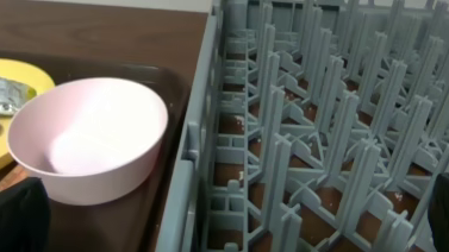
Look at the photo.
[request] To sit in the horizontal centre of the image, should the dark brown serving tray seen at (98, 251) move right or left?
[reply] right
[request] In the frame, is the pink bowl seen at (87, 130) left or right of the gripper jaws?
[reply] left
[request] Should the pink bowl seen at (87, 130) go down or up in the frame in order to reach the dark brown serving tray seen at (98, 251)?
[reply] down
